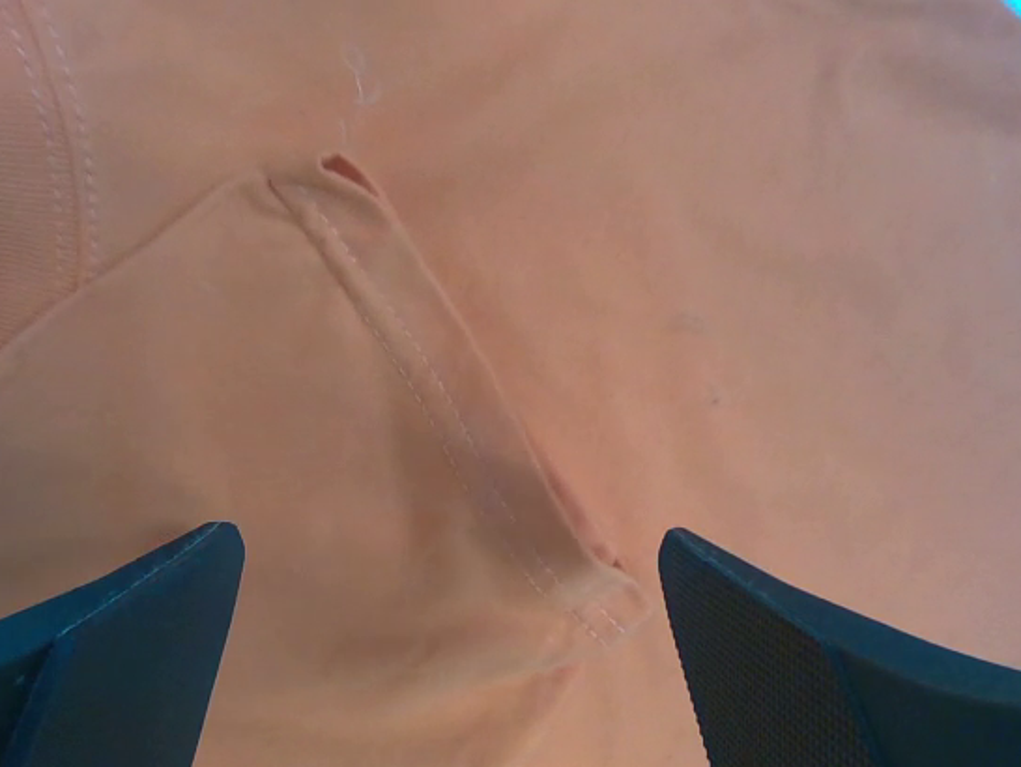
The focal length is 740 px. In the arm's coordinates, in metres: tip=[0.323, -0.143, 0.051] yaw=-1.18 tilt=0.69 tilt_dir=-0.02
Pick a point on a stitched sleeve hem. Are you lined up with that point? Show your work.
Stitched sleeve hem: at (485, 494)
Spot straight below the gripper: (399, 492)
Gap right in the image ~ 0.023 m
Gap up in the image ~ -0.003 m
Image right, in the arm's axes = (cos(yaw), sin(yaw)) = (cos(-1.18), sin(-1.18)) = (0.381, -0.925)
Image up, in the arm's axes = (-sin(yaw), cos(yaw)) = (0.925, 0.381)
Move = gap right * image right + gap up * image up = 0.023 * (0.381, -0.925) + (-0.003) * (0.925, 0.381) = (0.006, -0.022) m
Goal = tip + move = (0.323, -0.143) + (0.006, -0.022) = (0.329, -0.165) m
Distance to move = sqrt(0.006**2 + (-0.022)**2) = 0.023 m
Lined up (within 0.02 m)? 0.023 >= 0.02, so no
